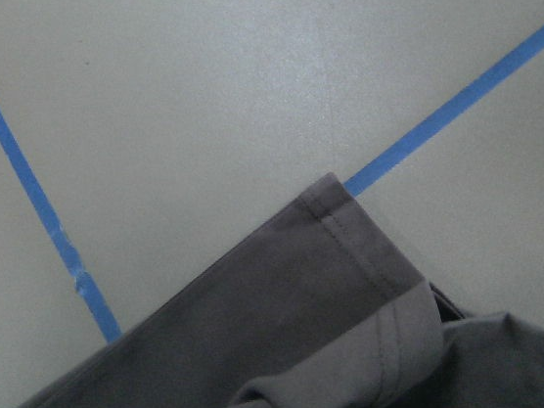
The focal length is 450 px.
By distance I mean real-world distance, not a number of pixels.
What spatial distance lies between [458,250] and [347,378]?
0.271 feet

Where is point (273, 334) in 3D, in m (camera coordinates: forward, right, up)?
(0.226, 0.001, -0.065)

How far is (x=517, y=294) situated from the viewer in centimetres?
20.9

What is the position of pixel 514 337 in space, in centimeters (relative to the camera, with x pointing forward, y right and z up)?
(20.2, 10.8, -5.9)

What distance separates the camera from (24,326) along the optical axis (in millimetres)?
259

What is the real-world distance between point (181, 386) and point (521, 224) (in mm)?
184

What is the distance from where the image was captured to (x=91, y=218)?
0.27 m

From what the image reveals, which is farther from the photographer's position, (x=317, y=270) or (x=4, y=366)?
(x=4, y=366)

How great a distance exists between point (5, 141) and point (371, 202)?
0.807 feet

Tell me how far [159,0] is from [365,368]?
0.27 meters

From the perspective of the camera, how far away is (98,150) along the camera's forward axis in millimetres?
286

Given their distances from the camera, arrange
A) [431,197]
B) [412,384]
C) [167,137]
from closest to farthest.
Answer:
[412,384] → [431,197] → [167,137]

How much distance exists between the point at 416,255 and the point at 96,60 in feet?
0.80

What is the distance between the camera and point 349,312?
0.728 ft

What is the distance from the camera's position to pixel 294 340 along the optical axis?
223 mm

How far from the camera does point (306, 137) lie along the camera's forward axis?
0.841 ft

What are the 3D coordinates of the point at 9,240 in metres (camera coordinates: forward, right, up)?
(0.280, -0.163, -0.022)

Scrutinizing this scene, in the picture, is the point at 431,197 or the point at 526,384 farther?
the point at 431,197

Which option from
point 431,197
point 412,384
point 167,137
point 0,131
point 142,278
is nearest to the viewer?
point 412,384

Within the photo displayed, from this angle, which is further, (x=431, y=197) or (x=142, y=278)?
(x=142, y=278)

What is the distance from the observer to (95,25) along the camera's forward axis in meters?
0.32

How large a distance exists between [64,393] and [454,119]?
0.25 metres

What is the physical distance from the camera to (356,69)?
0.862ft
